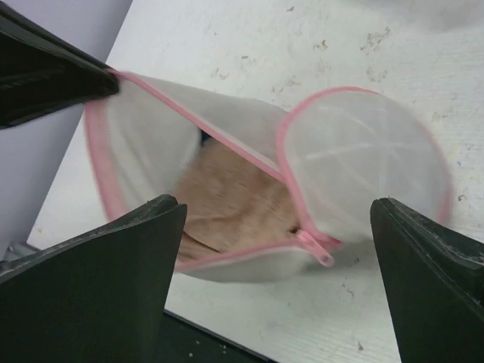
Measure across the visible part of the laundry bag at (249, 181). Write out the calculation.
True span ≈ 28.6 cm
Edge pixels: (94, 171), (450, 195)
Span in pixels = √((450 - 94)² + (195 - 171)²) = 357 px
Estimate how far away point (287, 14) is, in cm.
51.1
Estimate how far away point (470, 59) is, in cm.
34.8
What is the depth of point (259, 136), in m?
0.283
